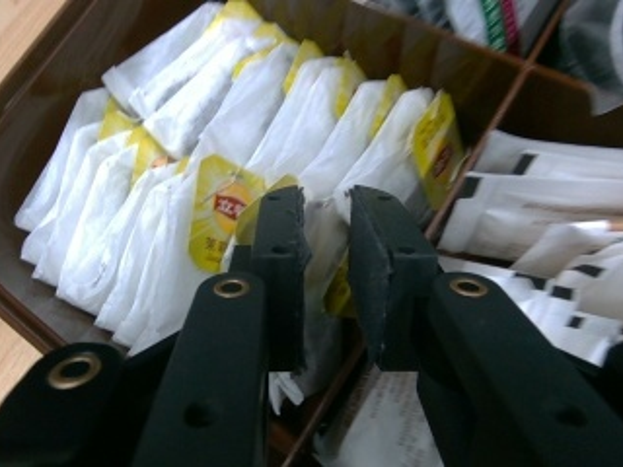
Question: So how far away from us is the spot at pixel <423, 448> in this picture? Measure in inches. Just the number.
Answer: 3.9

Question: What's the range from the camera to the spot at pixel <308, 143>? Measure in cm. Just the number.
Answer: 13.4

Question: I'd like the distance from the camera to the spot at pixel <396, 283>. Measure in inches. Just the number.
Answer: 3.1

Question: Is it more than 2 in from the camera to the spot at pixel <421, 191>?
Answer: yes

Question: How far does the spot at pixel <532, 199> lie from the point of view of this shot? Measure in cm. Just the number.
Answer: 10.9

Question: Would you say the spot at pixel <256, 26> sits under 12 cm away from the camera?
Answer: no

